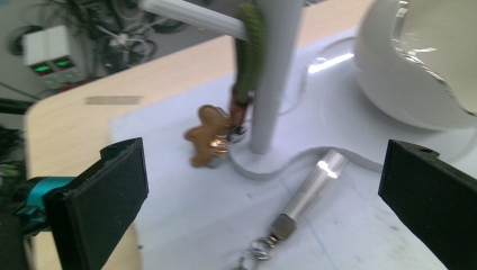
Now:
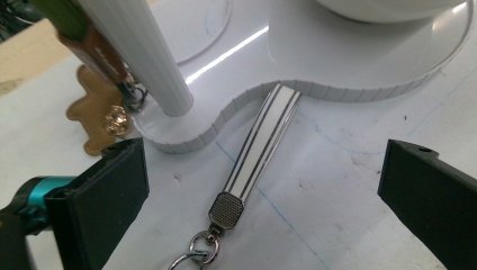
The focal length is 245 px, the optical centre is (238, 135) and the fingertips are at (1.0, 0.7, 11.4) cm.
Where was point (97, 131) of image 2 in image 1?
[203, 150]
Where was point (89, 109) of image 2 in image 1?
[201, 135]
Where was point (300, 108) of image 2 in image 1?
[345, 169]
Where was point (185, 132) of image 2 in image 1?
[262, 166]
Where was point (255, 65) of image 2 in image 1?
[317, 133]
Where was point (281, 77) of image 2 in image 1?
[335, 144]
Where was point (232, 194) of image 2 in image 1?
[288, 216]
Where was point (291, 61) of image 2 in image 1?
[343, 135]
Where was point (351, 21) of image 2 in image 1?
[386, 116]
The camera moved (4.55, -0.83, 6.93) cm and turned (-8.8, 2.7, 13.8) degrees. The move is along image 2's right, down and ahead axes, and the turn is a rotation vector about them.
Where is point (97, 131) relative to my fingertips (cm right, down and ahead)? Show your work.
In image 1: (203, 150)
Lens distortion: small
With the camera's turn undone = (203, 150) rotated by (8.8, -2.7, -13.8) degrees = (191, 122)
Shift in x = 191 − 97 = 94 px
Pixels from centre = 191 − 238 = -47 px
Depth = (focal length × move right − pixels from centre × move ahead) ÷ shift = (245 × 4.55 − (-47) × 6.93) ÷ 94 = (1114.75 − (-325.71)) ÷ 94 = 1440.46 ÷ 94 = 15.3 cm
Right of the camera = (x − centre x) × depth ÷ focal length = (97 − 238) × 15.3 ÷ 245 = -8.8 cm
Down from the camera = (y − centre y) × depth ÷ focal length = (131 − 135) × 15.3 ÷ 245 = -0.2 cm
Offset = (right, down, depth) − fingertips = (-8.8, -0.2, 15.3) − (1.0, 0.7, 11.4) = (-9.8, -0.9, 3.9) cm
Between the fingers? no
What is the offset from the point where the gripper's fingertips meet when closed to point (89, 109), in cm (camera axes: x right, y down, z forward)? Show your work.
In image 1: (201, 135)
Lens distortion: small
With the camera's turn undone = (201, 135) rotated by (8.8, -2.7, -13.8) degrees = (185, 108)
Shift in x = 185 − 89 = 96 px
Pixels from centre = 185 − 238 = -53 px
Depth = (focal length × move right − pixels from centre × move ahead) ÷ shift = (245 × 4.55 − (-53) × 6.93) ÷ 96 = (1114.75 − (-367.29)) ÷ 96 = 1482.04 ÷ 96 = 15.4 cm
Right of the camera = (x − centre x) × depth ÷ focal length = (89 − 238) × 15.4 ÷ 245 = -9.4 cm
Down from the camera = (y − centre y) × depth ÷ focal length = (109 − 135) × 15.4 ÷ 245 = -1.6 cm
Offset = (right, down, depth) − fingertips = (-9.4, -1.6, 15.4) − (1.0, 0.7, 11.4) = (-10.4, -2.3, 4.0) cm
Between the fingers? no
